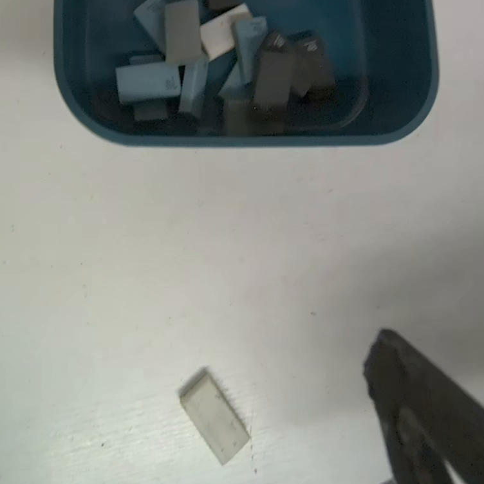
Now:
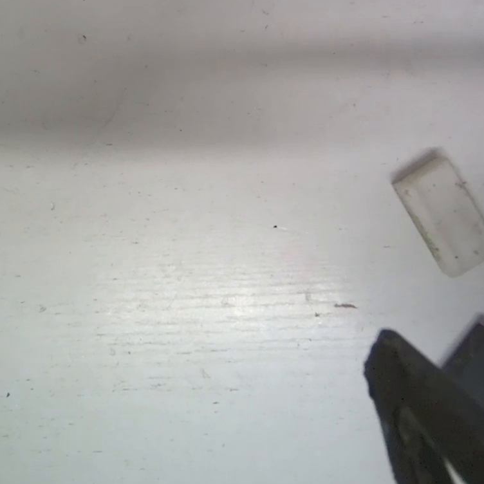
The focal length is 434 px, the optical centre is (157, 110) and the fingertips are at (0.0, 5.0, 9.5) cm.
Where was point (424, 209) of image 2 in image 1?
[197, 417]
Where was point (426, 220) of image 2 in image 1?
[200, 424]
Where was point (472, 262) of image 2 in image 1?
[233, 451]
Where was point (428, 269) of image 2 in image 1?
[209, 459]
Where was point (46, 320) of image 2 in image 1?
out of view
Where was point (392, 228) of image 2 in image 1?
[183, 431]
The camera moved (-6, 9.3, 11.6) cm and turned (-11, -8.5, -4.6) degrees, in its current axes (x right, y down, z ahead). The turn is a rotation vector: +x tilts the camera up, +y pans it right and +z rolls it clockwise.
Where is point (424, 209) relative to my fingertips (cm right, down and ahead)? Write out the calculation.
Same point in image 1: (197, 417)
Lens distortion: small
With the camera's turn undone = (197, 417) rotated by (11, 8.5, 4.6) degrees = (236, 315)
Parallax in x = 236 - 424 = -188 px
Pixels from centre = 236 - 157 = 79 px
Depth = (focal length * move right - pixels from centre * move ahead) / parallax = (434 * (-6) - 79 * 11.6) / (-188) = (-2604 - 916.4) / (-188) = -3520.4 / (-188) = 18.7 cm
Right of the camera: about 11.5 cm
Down from the camera: about 4.0 cm
Offset = (right, down, depth) - fingertips = (11.5, 4.0, 18.7) - (0.0, 5.0, 9.5) = (11.5, -1.0, 9.2) cm
Would the fingertips close on that exact spot? no
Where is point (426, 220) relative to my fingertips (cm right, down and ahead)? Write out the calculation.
Same point in image 1: (200, 424)
Lens distortion: small
With the camera's turn undone = (200, 424) rotated by (11, 8.5, 4.6) degrees = (238, 321)
Parallax in x = 238 - 426 = -188 px
Pixels from centre = 238 - 157 = 81 px
Depth = (focal length * move right - pixels from centre * move ahead) / parallax = (434 * (-6) - 81 * 11.6) / (-188) = (-2604 - 939.6) / (-188) = -3543.6 / (-188) = 18.8 cm
Right of the camera: about 11.7 cm
Down from the camera: about 4.5 cm
Offset = (right, down, depth) - fingertips = (11.7, 4.5, 18.8) - (0.0, 5.0, 9.5) = (11.7, -0.5, 9.3) cm
Would the fingertips close on that exact spot? no
